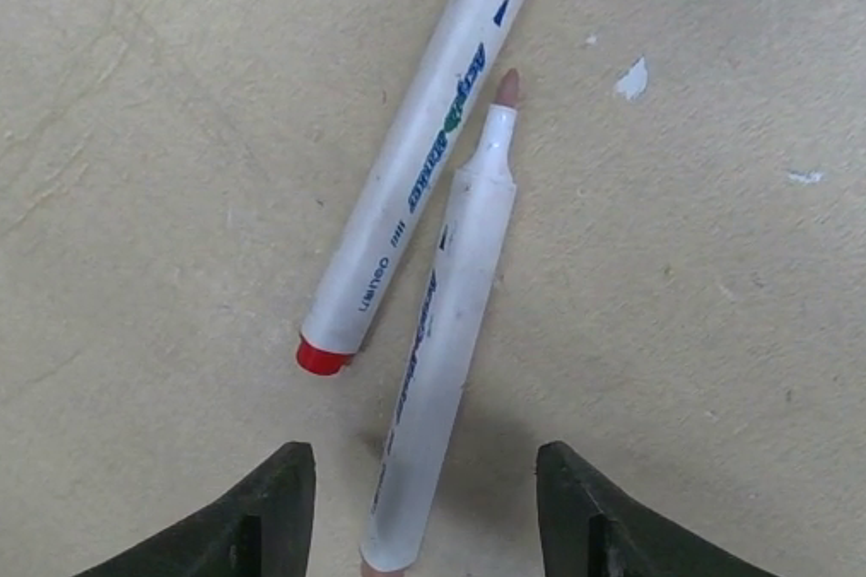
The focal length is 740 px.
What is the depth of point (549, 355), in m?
0.15
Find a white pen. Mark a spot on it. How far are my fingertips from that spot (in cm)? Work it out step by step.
Where the fingertips would meet: at (424, 457), depth ≈ 15.0 cm
White pen: at (480, 197), depth ≈ 14.0 cm
Ahead = object depth - fingertip depth = 14.0 - 15.0 = -1.0 cm
Right of the fingertips ≈ 1.1 cm
Down from the fingertips ≈ -5.0 cm
Distance = sqrt(ahead^2 + right^2 + down^2) = sqrt((-1.0)^2 + 1.1^2 + (-5.0)^2) = 5.2 cm
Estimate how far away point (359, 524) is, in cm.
17.4
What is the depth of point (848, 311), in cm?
14.2
